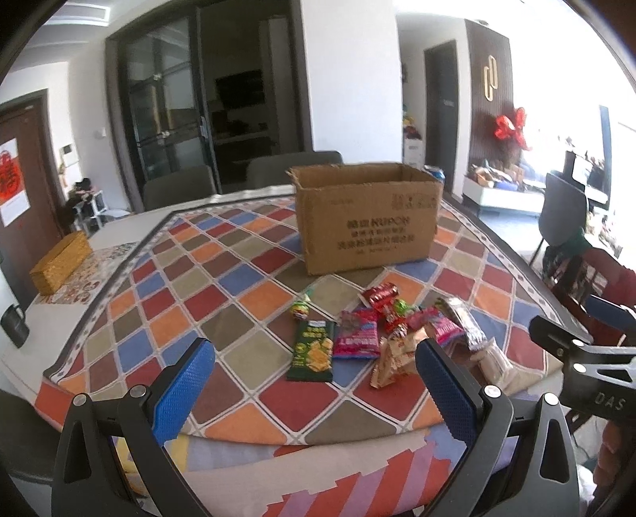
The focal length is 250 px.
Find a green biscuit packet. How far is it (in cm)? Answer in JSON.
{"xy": [314, 338], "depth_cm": 29.4}
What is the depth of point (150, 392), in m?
0.061
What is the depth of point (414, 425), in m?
0.192
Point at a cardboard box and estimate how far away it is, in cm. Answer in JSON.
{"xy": [367, 214], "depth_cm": 34.7}
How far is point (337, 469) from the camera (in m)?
0.170
